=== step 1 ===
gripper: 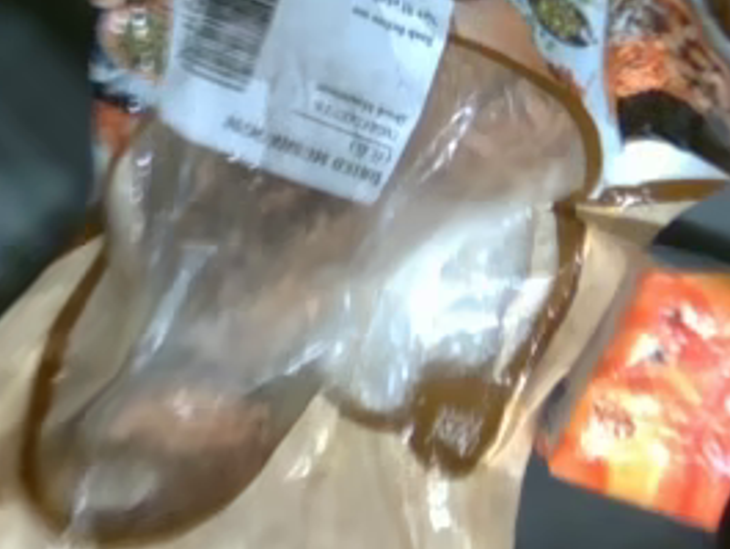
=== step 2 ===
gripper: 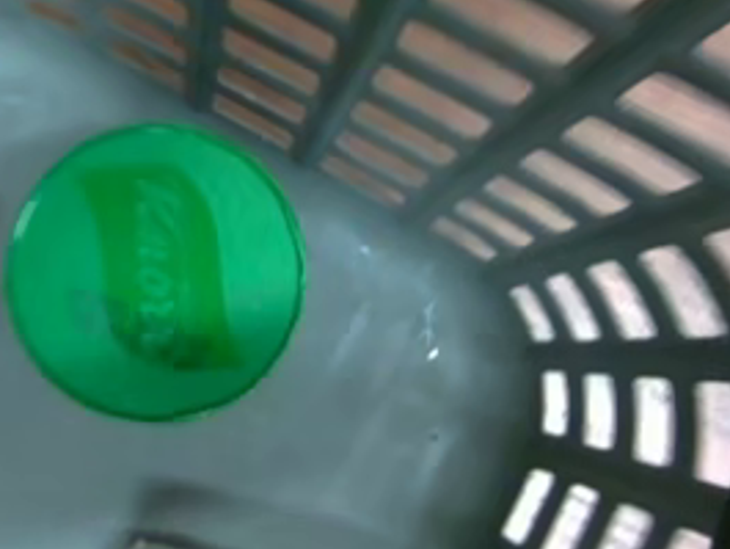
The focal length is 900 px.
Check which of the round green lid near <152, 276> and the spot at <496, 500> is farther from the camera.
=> the spot at <496, 500>
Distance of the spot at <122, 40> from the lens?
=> roughly 9.5 inches
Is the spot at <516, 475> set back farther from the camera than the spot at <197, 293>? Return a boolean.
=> true
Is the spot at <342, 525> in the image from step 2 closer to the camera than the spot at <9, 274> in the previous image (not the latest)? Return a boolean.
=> false
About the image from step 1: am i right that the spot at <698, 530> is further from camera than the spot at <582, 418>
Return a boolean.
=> true
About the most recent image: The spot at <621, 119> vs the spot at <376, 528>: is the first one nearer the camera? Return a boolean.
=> true
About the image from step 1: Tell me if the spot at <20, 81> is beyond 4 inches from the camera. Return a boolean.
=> true
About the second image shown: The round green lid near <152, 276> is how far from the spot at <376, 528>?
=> roughly 5.3 inches
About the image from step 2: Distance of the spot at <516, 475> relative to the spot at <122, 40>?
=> roughly 6.5 inches
